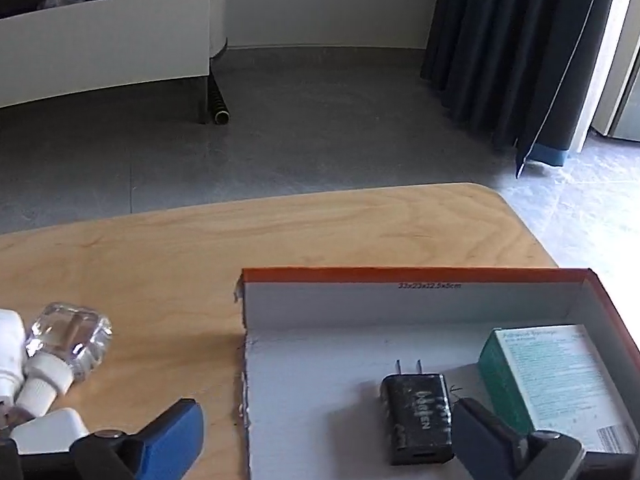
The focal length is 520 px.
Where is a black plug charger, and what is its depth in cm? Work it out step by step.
Pixel: (417, 418)
Edge pixels: (411, 373), (424, 464)
Apparent size = √((424 − 411)² + (464 − 373)²) = 92 px
True size ≈ 4.8 cm
Depth = focal length × true size ÷ apparent size = 520 × 4.8 ÷ 92 = 27.1 cm
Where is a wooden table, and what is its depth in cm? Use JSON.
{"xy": [168, 262], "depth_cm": 34.0}
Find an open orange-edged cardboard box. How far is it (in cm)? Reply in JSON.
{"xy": [400, 296], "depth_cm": 29.8}
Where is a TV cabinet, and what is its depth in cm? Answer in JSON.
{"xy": [79, 36], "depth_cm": 86.5}
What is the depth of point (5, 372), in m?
0.225
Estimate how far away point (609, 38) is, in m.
1.108
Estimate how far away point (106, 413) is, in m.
0.257
